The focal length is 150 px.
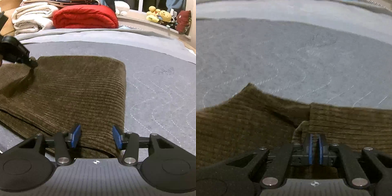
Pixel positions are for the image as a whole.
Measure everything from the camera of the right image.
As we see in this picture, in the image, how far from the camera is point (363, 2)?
667mm

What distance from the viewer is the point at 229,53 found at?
0.961 feet

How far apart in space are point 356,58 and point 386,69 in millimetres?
89

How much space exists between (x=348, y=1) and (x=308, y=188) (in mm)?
820

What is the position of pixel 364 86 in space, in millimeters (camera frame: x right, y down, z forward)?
(139, -24, 284)

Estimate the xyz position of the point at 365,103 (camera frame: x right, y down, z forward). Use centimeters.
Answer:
(12.5, 1.0, 25.3)

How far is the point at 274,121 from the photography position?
17.0 centimetres

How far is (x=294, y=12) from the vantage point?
0.473m

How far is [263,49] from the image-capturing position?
31.5cm

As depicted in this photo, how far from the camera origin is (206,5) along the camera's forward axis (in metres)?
0.452

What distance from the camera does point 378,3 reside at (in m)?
1.016

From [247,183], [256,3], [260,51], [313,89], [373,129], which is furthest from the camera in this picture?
[256,3]

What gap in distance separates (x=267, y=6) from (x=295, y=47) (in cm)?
27.7

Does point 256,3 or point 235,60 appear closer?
point 235,60

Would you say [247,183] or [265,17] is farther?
[265,17]

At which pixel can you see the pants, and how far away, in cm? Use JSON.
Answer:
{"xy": [371, 127], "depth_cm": 14.8}

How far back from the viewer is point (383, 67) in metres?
0.346

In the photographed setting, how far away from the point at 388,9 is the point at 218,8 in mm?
944
